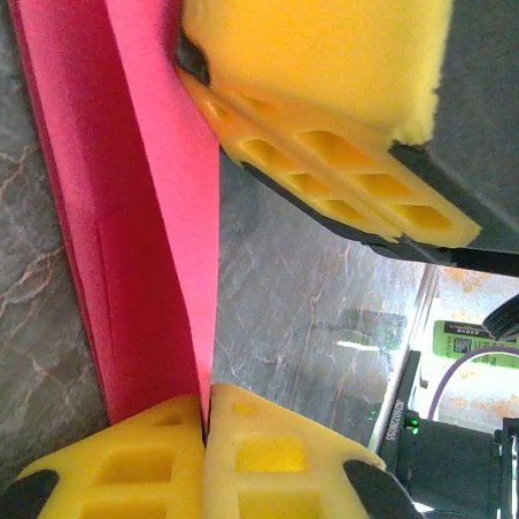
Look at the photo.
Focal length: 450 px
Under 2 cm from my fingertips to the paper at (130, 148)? No
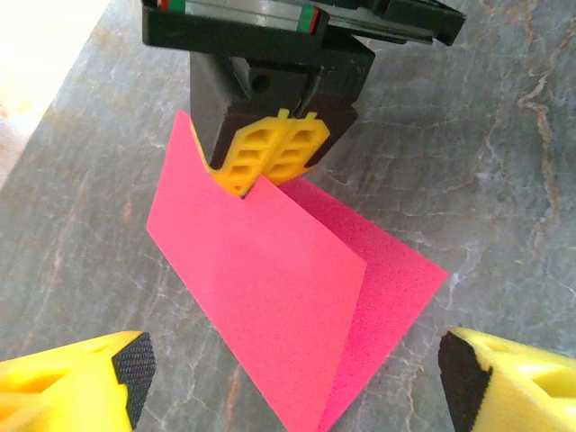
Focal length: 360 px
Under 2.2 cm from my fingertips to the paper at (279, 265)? No
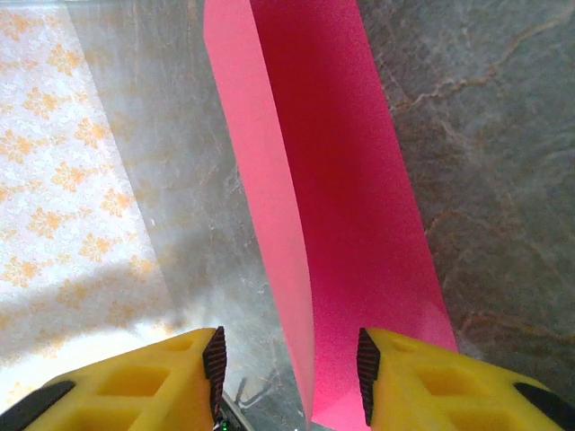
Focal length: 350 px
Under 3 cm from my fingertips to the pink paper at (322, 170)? No
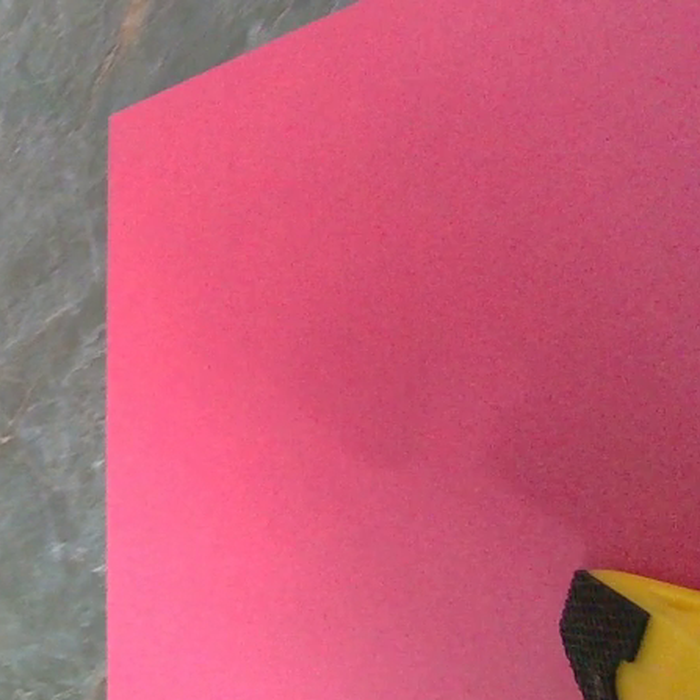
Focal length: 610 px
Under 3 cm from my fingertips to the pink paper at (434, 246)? No
